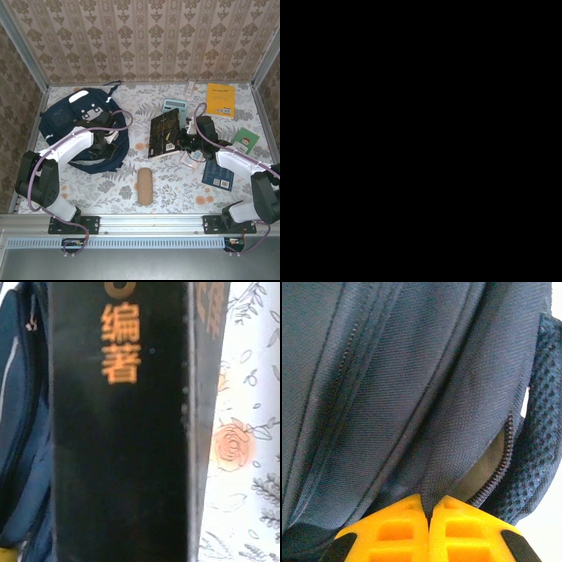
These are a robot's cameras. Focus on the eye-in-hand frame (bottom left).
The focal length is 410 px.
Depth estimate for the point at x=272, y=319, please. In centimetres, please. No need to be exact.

about 21 centimetres

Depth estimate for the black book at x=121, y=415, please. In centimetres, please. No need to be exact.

about 5 centimetres

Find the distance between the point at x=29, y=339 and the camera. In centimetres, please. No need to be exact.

about 33 centimetres

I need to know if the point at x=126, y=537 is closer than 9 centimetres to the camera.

yes

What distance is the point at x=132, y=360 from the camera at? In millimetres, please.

about 52 millimetres

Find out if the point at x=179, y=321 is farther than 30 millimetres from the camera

yes

